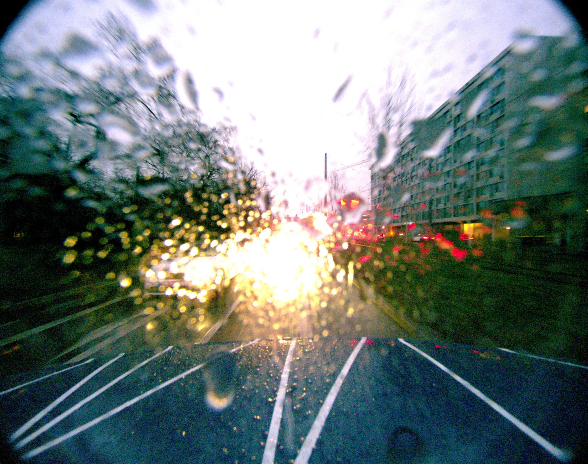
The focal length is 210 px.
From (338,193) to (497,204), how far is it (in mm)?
33124

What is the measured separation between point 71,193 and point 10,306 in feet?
34.2

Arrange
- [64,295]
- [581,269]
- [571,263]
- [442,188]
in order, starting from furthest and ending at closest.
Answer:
[442,188] > [571,263] > [581,269] > [64,295]

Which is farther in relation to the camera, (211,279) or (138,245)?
(138,245)

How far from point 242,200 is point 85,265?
62.3 feet

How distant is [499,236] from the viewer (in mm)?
38734

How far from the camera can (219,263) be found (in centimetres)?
590

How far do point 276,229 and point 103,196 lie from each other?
53.6 metres

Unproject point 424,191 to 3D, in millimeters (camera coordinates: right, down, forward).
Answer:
(36072, -11882, 57424)

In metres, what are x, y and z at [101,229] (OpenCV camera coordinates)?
(-9.22, -0.21, 9.85)

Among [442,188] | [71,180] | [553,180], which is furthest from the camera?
[442,188]

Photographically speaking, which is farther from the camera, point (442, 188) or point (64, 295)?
point (442, 188)

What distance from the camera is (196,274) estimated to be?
501 centimetres

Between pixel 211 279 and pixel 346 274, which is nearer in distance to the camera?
pixel 211 279

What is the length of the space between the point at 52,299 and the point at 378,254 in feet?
48.5

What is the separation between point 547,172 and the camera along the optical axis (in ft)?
112

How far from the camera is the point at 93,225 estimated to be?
33.6ft

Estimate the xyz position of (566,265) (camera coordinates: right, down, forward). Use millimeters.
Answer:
(11988, 1397, 9137)

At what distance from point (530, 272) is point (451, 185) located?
4903 centimetres

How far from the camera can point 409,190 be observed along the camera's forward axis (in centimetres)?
6495

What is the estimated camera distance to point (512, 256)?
12814mm

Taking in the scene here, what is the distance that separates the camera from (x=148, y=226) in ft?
38.4

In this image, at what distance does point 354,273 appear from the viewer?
24.7 ft
